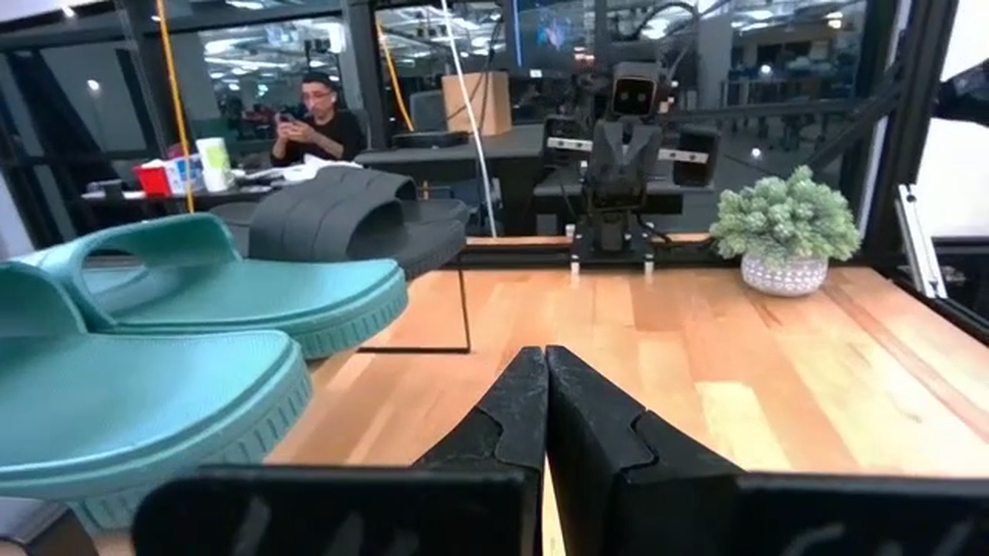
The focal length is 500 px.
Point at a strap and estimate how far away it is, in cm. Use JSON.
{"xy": [306, 221], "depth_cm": 32.1}
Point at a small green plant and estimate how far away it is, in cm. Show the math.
Pixel: (784, 218)
Edges: (767, 178), (791, 257)
Span in pixels = √((791 - 767)² + (257 - 178)²) = 83 px
Actual span ≈ 9.9 cm
Distance from the camera = focal length · actual span / span in pixels = 500 · 9.9 / 83 = 59.6 cm
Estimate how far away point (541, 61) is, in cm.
104.1
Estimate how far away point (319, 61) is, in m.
3.275
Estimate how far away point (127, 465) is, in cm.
13.9
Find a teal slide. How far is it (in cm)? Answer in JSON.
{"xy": [197, 291], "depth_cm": 28.8}
